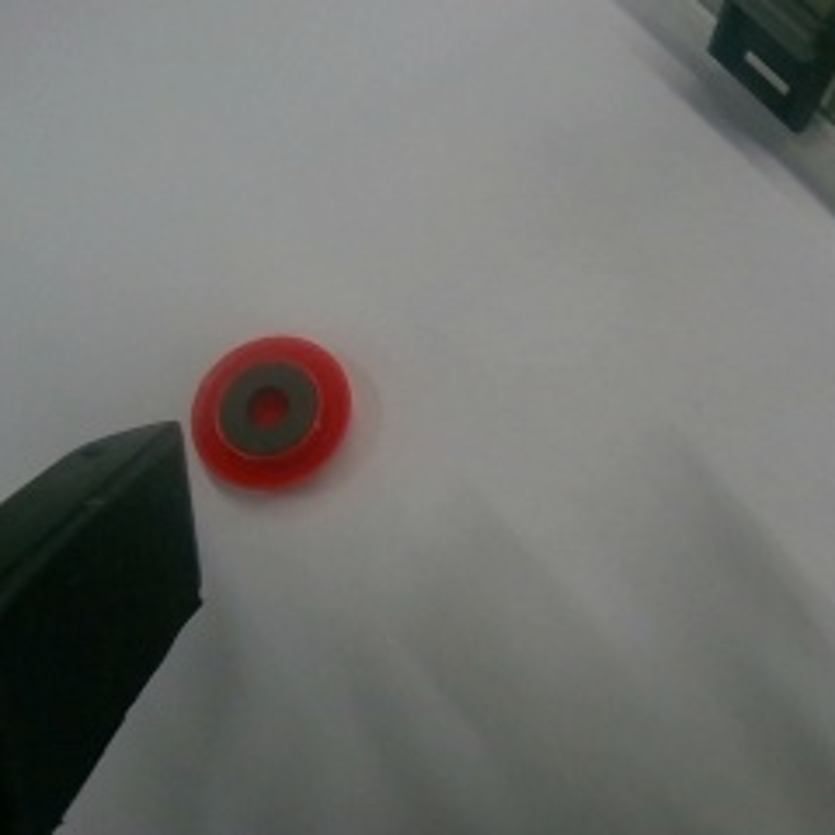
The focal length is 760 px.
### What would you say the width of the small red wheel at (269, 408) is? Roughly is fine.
roughly 3 cm

